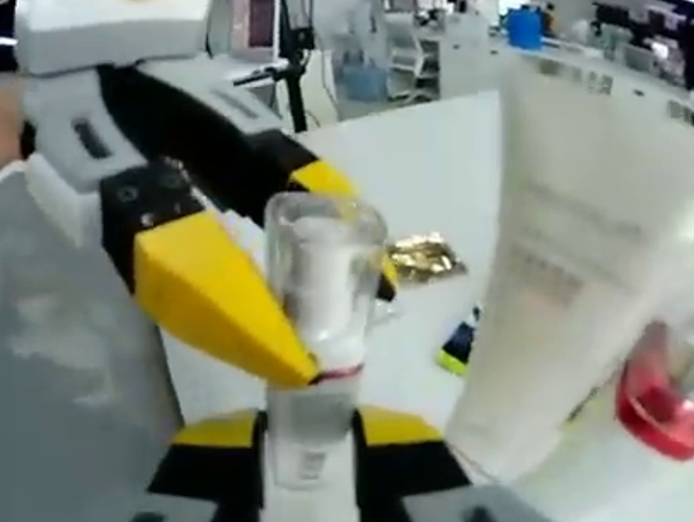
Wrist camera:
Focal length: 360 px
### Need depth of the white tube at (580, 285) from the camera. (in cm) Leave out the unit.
7.6

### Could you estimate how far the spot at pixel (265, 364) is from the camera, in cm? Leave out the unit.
7.6

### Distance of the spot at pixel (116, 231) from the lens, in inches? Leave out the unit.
2.9

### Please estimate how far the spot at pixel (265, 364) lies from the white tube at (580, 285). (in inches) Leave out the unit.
3.1

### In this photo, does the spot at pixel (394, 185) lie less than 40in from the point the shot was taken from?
yes

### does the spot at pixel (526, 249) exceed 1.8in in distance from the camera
yes

